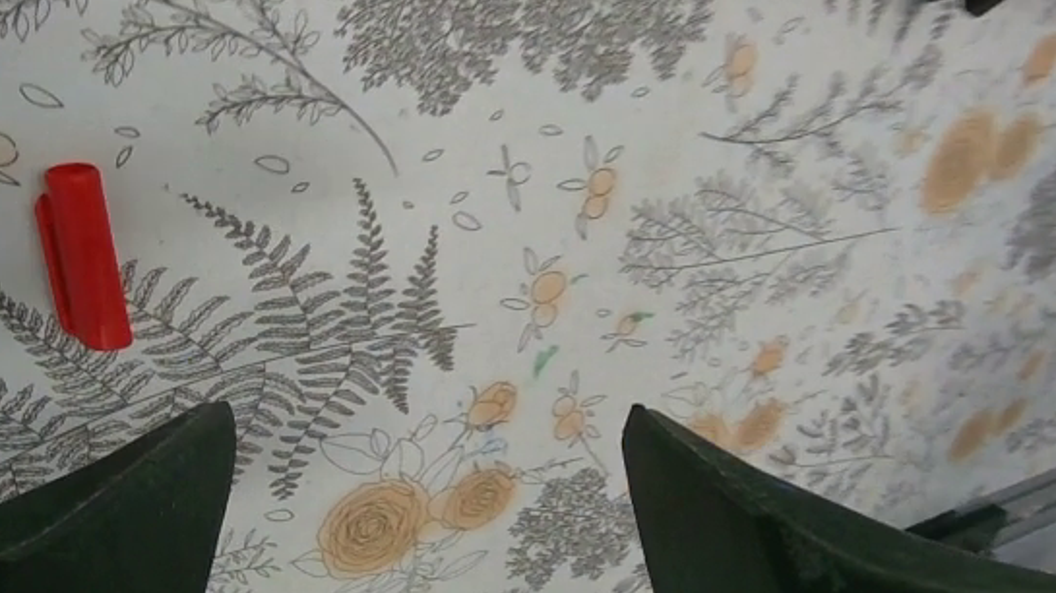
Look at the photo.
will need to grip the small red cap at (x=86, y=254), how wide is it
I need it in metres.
0.015 metres.
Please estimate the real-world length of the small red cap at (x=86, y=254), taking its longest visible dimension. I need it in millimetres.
42 millimetres.
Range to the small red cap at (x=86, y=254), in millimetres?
163 millimetres.
